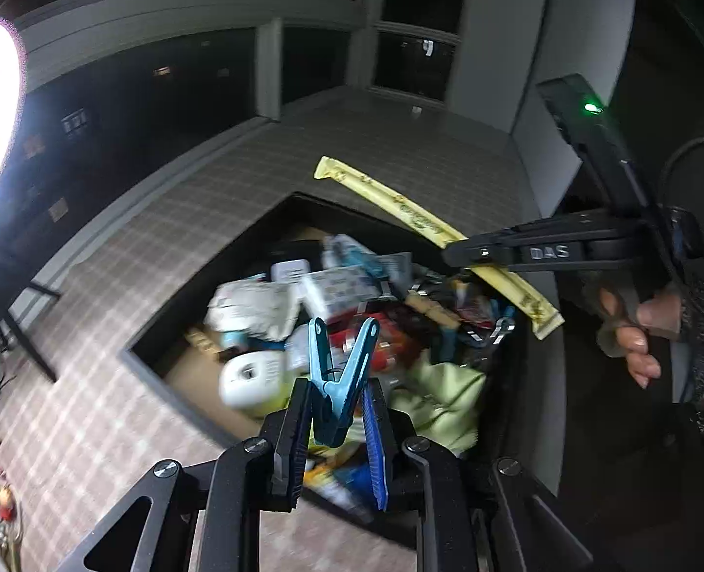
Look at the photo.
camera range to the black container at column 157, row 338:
26 cm
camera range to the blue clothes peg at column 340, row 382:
11 cm
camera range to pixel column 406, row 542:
15 cm
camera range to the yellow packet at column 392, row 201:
23 cm
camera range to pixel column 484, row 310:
33 cm
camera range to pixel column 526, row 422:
27 cm
